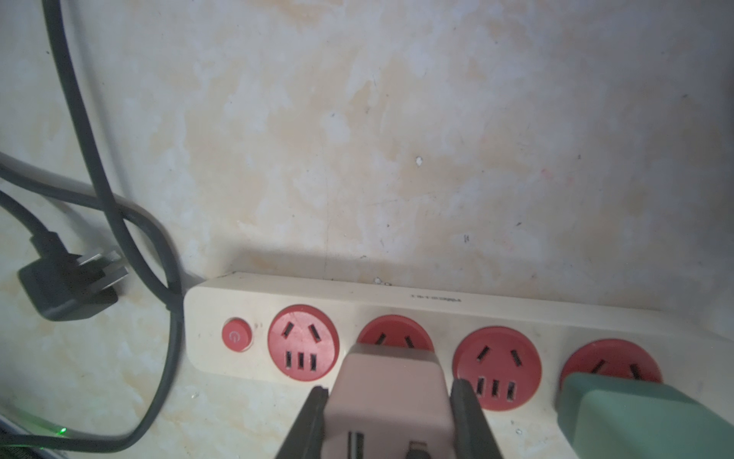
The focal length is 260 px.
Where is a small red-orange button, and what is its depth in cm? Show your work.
Position in the image: (237, 336)
Edge pixels: (226, 324), (248, 346)
Apparent size = sqrt((248 - 226)^2 + (346 - 324)^2) = 31 px
Actual size ≈ 1.4 cm
Depth = focal length * actual size / apparent size = 260 * 1.4 / 31 = 11.7 cm
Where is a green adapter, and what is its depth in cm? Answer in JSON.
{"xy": [635, 413], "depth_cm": 7.8}
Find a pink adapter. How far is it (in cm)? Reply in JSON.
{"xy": [392, 374], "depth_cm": 8.6}
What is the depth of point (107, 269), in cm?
14.9
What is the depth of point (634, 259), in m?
0.112
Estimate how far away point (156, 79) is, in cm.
13.0
